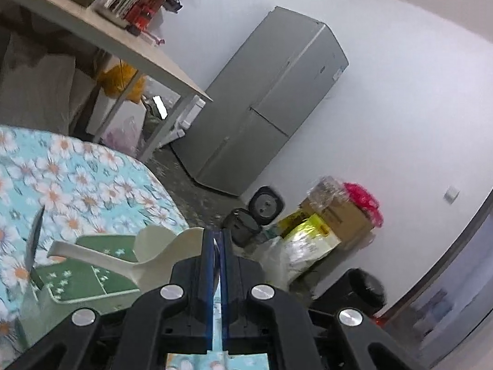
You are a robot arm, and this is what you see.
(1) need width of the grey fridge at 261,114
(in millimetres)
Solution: roughly 835 mm
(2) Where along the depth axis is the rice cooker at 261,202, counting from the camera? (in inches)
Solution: roughly 79.7 in
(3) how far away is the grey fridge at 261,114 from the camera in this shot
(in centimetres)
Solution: roughly 211.8 cm
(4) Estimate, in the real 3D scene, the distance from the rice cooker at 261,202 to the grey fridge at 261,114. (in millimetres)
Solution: roughly 664 mm
